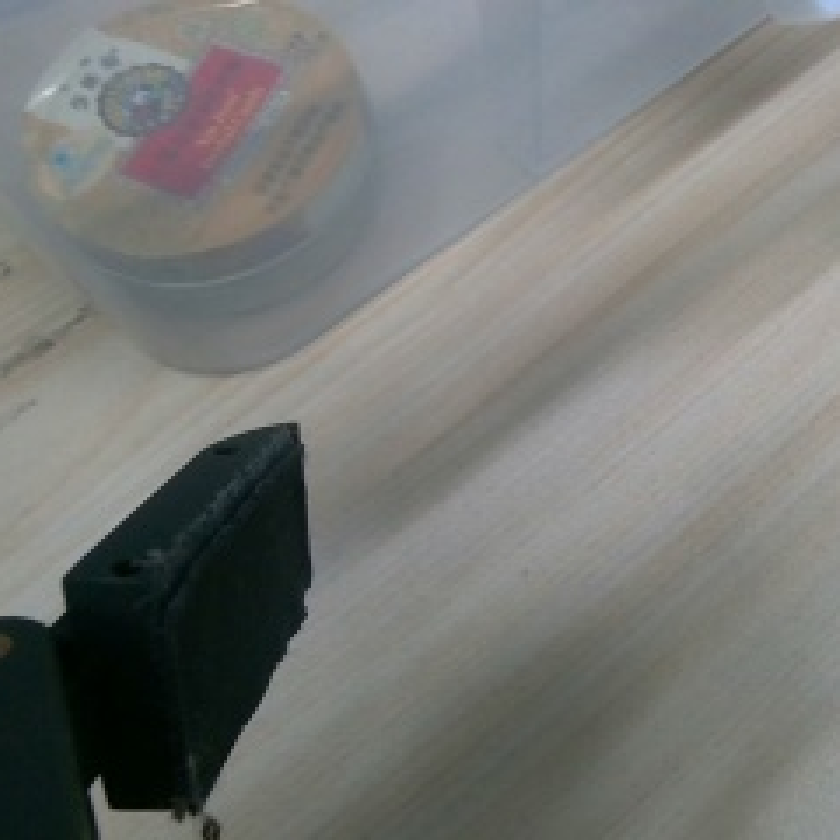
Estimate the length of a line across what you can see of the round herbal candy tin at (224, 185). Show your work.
Physical span ~ 6.8 cm
Edges: (33, 185), (365, 185)
Apparent span = 365 - 33 = 332 px
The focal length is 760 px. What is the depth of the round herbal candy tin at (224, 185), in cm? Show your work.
Depth = focal length * physical span / apparent span = 760 * 6.8 / 332 = 15.6 cm
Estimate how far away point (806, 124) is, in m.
0.18
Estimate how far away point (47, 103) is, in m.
0.16
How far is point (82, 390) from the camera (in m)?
0.16
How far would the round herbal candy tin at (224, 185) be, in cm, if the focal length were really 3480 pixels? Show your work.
Depth = focal length * physical span / apparent span = 3480 * 6.8 / 332 = 71.3 cm
